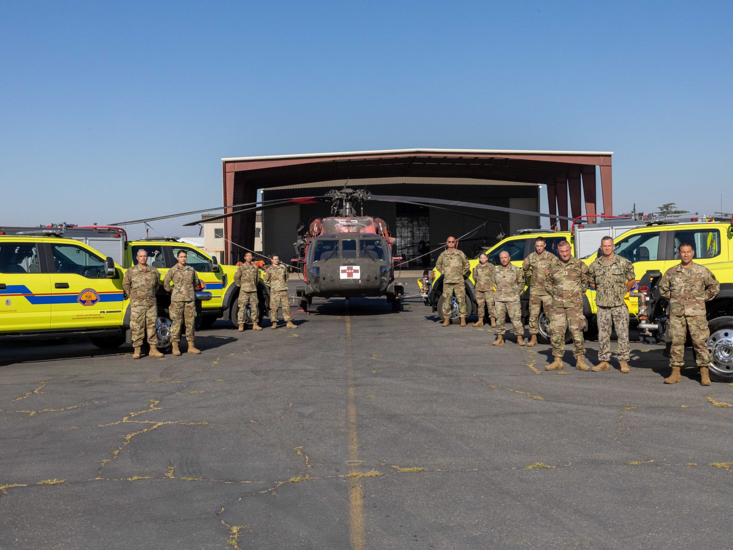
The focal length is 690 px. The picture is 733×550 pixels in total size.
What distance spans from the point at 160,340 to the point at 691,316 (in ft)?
24.6

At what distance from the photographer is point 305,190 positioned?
4625 cm

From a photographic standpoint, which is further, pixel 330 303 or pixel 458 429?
pixel 330 303

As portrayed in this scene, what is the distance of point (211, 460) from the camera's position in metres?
5.28

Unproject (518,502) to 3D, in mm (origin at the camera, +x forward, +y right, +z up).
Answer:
(4278, 941, -1407)

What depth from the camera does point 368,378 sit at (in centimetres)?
853

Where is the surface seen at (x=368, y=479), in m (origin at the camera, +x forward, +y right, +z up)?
(4.77, 0.01, -1.41)

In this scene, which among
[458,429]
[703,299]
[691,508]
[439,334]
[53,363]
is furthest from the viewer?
[439,334]

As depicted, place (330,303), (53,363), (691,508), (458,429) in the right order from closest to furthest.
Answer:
(691,508), (458,429), (53,363), (330,303)

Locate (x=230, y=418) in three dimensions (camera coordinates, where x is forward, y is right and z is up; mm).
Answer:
(6590, -1293, -1370)

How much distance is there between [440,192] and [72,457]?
4374cm

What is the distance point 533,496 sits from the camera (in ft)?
14.4

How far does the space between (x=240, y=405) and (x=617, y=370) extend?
4886 mm

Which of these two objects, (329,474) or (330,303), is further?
(330,303)

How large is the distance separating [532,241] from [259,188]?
28586 millimetres

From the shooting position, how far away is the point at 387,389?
25.6ft

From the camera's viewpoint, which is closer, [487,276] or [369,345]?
[369,345]

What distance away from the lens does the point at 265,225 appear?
47589 mm

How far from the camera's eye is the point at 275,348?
1124cm

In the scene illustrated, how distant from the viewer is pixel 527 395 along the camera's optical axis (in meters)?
7.43

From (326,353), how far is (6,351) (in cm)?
551

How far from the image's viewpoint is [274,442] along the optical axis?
5.75 metres

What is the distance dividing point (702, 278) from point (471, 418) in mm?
3420
